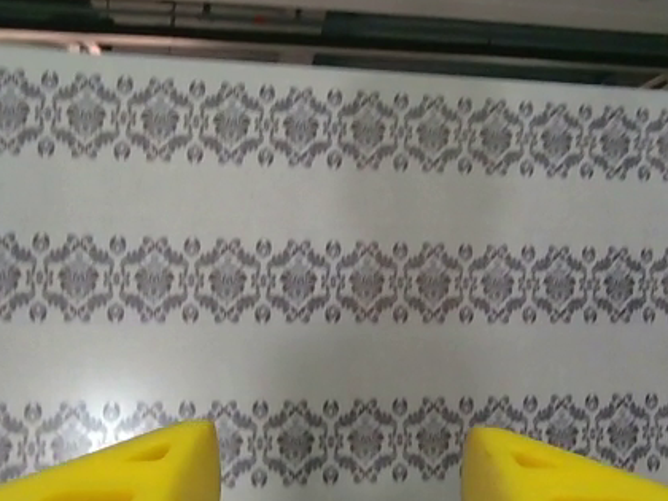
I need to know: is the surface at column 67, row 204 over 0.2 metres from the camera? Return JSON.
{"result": true}
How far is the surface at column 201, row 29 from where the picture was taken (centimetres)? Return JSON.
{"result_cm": 303}
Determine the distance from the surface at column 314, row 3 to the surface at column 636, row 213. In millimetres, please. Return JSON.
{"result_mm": 2442}
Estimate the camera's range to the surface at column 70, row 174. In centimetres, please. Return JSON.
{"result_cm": 51}
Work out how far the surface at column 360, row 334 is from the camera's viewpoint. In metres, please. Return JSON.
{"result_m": 0.54}
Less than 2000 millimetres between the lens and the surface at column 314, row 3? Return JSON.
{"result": false}
